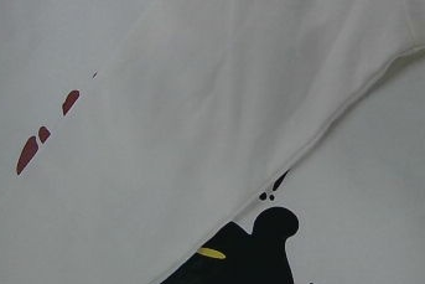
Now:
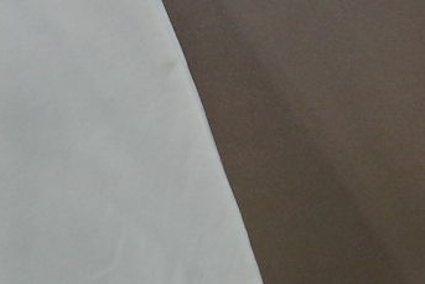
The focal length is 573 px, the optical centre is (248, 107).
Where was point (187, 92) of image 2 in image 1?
out of view
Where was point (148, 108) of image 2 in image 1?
out of view
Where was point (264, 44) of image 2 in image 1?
out of view
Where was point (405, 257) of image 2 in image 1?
out of view
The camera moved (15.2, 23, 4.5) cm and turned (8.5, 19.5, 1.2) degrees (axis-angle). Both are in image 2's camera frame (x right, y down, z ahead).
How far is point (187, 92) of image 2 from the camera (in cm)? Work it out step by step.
Same point in image 1: out of view, so can't triangulate
Depth ≈ 21.0 cm
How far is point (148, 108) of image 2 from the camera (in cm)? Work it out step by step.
Same point in image 1: out of view, so can't triangulate
Depth ≈ 21.1 cm
